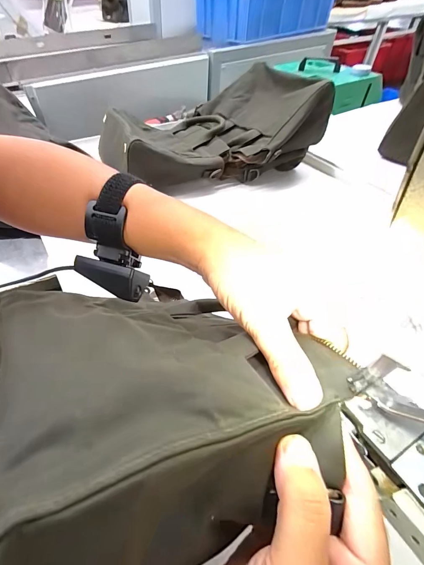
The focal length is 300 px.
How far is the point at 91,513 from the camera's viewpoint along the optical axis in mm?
110

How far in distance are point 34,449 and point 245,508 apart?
112 millimetres

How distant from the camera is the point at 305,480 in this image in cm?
15.5

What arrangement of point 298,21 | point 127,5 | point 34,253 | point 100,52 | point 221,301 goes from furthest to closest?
point 127,5 > point 298,21 > point 100,52 > point 34,253 > point 221,301

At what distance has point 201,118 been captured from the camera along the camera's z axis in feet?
2.262

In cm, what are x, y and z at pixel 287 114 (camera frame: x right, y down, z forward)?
(13.2, -32.5, 60.8)

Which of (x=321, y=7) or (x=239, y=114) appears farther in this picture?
(x=321, y=7)

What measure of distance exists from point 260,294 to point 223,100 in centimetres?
68.0

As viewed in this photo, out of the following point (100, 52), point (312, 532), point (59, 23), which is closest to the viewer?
point (312, 532)

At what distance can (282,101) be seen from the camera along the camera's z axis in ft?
2.153

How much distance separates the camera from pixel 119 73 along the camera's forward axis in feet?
3.337

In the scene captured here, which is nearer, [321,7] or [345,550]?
[345,550]

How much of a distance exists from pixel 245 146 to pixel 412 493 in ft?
1.950

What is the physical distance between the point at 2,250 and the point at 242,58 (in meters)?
1.193

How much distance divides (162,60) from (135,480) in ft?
4.281

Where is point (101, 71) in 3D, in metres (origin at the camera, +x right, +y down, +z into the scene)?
(-0.390, -0.721, 0.980)

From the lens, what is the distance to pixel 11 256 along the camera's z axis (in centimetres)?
49.4

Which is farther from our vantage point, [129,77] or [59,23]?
[59,23]

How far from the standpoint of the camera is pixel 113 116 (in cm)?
59.9

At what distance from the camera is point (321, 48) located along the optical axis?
55.89 inches

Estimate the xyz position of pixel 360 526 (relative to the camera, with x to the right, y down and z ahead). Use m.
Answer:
(0.069, 0.119, 0.162)

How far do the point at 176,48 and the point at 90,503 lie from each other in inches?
56.30

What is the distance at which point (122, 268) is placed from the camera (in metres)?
0.256
